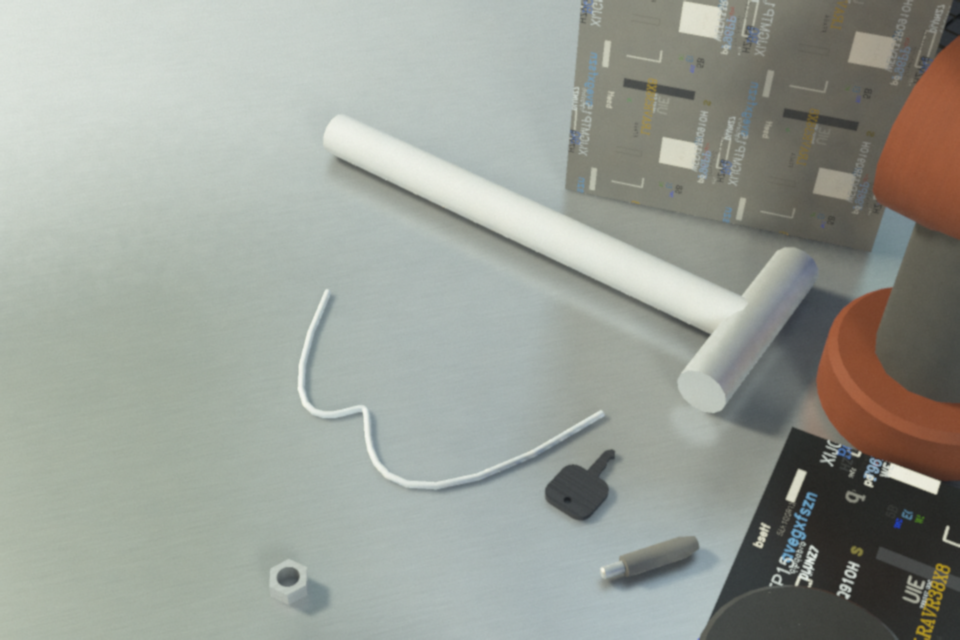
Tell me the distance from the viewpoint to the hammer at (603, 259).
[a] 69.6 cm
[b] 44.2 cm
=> [a] 69.6 cm
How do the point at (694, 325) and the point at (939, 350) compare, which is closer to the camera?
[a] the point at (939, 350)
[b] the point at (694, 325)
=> [a] the point at (939, 350)
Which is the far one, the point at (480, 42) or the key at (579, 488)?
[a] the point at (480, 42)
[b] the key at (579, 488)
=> [a] the point at (480, 42)
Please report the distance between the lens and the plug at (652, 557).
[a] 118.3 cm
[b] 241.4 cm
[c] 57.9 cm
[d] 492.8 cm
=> [c] 57.9 cm
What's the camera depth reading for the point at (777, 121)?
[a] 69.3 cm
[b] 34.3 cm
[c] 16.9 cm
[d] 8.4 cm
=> [a] 69.3 cm
